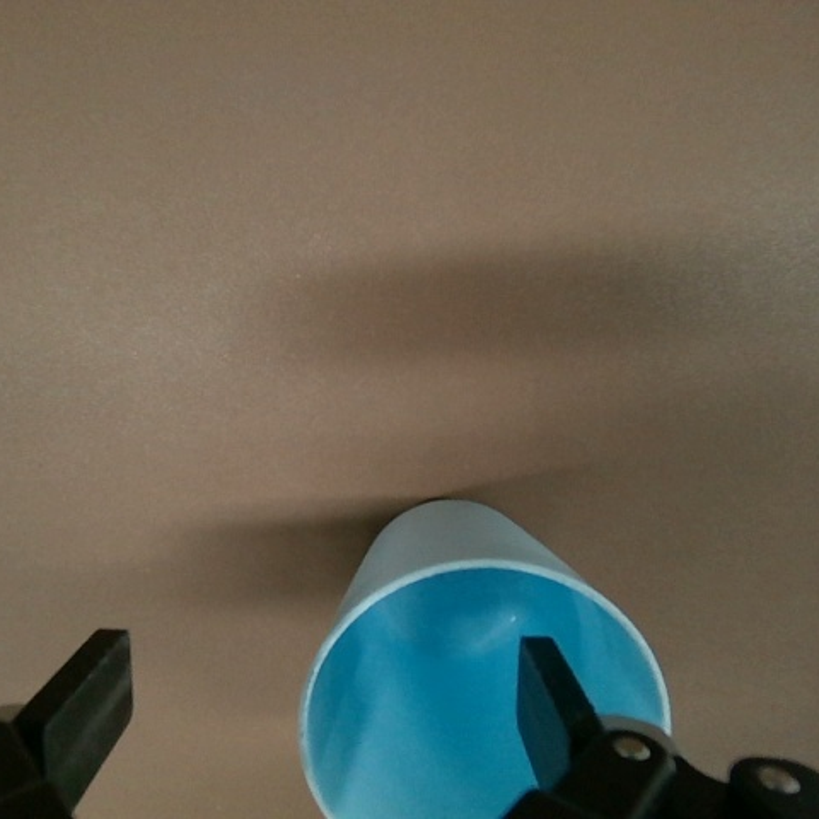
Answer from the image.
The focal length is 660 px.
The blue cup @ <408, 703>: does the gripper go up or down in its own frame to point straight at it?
down
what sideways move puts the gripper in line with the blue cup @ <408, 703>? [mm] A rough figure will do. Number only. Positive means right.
22
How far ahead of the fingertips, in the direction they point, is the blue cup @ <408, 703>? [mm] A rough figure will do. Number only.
27
